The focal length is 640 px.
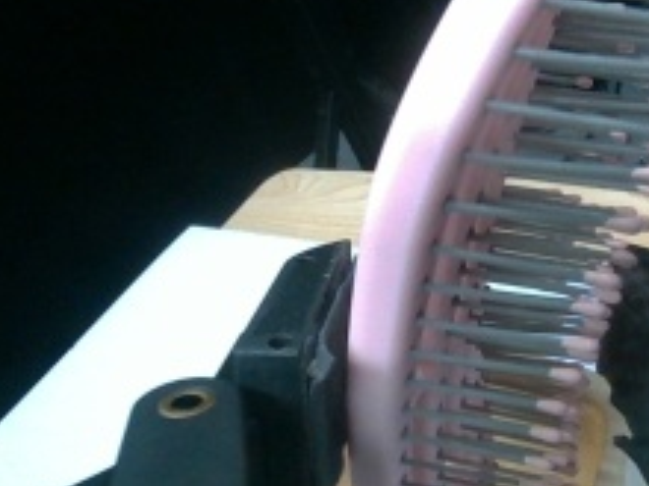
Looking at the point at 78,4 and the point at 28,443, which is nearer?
the point at 28,443

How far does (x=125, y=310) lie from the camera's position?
46.7 cm

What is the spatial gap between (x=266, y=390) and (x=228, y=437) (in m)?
0.010

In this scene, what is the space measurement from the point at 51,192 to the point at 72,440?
2.595 feet

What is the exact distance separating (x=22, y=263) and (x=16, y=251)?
0.070 ft

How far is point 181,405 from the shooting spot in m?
0.073

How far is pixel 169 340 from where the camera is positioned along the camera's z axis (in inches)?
16.37

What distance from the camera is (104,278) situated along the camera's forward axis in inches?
46.43

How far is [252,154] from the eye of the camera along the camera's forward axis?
1378mm

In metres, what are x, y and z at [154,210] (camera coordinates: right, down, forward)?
(-0.305, -0.058, 1.231)

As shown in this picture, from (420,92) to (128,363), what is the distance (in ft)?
1.258

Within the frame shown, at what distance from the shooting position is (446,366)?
0.082m

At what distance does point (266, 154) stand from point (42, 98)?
1.526ft

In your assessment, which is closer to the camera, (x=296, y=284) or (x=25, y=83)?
(x=296, y=284)

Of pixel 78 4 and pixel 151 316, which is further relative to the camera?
pixel 78 4

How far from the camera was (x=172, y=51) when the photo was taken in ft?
3.979

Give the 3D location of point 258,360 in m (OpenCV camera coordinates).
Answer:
(-0.007, 0.014, 0.075)

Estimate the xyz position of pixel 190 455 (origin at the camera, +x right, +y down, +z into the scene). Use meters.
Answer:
(-0.013, 0.021, 0.063)

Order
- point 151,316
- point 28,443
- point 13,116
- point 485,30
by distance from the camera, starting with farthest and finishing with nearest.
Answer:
1. point 13,116
2. point 151,316
3. point 28,443
4. point 485,30

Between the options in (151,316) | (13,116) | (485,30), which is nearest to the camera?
(485,30)

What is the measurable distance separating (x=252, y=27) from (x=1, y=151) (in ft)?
1.762

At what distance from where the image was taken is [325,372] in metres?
0.077

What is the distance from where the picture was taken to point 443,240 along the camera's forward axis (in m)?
0.075
